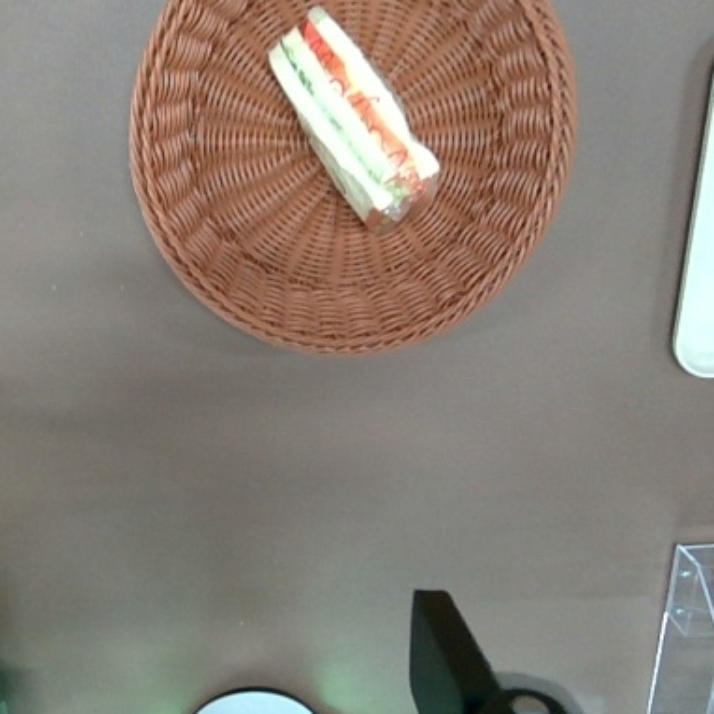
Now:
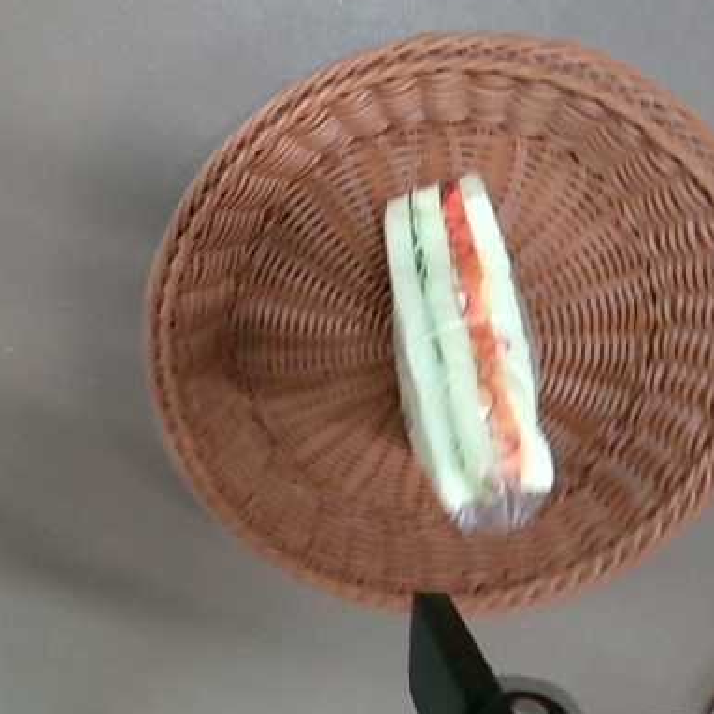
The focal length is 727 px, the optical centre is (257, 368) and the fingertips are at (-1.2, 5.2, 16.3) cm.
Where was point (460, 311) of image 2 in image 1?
[340, 93]
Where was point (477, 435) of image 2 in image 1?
[380, 160]
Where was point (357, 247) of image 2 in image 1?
[262, 96]
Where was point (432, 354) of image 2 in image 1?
[332, 127]
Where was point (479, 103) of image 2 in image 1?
out of view
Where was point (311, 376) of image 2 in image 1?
[271, 206]
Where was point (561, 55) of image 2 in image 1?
out of view
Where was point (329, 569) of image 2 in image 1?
[342, 333]
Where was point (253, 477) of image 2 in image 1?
[262, 294]
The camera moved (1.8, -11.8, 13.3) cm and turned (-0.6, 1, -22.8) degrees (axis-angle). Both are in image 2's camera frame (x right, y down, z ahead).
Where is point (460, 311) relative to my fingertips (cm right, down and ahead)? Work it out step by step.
Match in image 1: (340, 93)
Lens distortion: small
Without the rotation = (340, 93) rotated by (0.6, -1, 22.8) degrees = (429, 137)
Parallax in y = 137 - 311 = -174 px
Pixels from centre = 137 - 368 = -231 px
Depth = (focal length * move down - pixels from centre * move ahead) / parallax = (727 * (-11.8) - (-231) * 13.3) / (-174) = (-8578.6 - (-3072.3)) / (-174) = -5506.3 / (-174) = 31.6 cm
Right of the camera = (x - centre x) * depth / focal length = (460 - 257) * 31.6 / 727 = 8.8 cm
Down from the camera = (y - centre y) * depth / focal length = (311 - 368) * 31.6 / 727 = -2.5 cm
From the fingertips = (right, down, depth) - fingertips = (8.8, -2.5, 31.6) - (-1.2, 5.2, 16.3) = (10.0, -7.7, 15.3) cm
Between the fingers? no
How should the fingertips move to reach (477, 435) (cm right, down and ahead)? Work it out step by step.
Match in image 1: (380, 160)
Lens distortion: small
Without the rotation = (380, 160) rotated by (0.6, -1, 22.8) degrees = (440, 214)
Parallax in y = 214 - 435 = -221 px
Pixels from centre = 214 - 368 = -154 px
Depth = (focal length * move down - pixels from centre * move ahead) / parallax = (727 * (-11.8) - (-154) * 13.3) / (-221) = (-8578.6 - (-2048.2)) / (-221) = -6530.4 / (-221) = 29.5 cm
Right of the camera = (x - centre x) * depth / focal length = (477 - 257) * 29.5 / 727 = 8.9 cm
Down from the camera = (y - centre y) * depth / focal length = (435 - 368) * 29.5 / 727 = 2.7 cm
From the fingertips = (right, down, depth) - fingertips = (8.9, 2.7, 29.5) - (-1.2, 5.2, 16.3) = (10.1, -2.5, 13.2) cm
Between the fingers? no
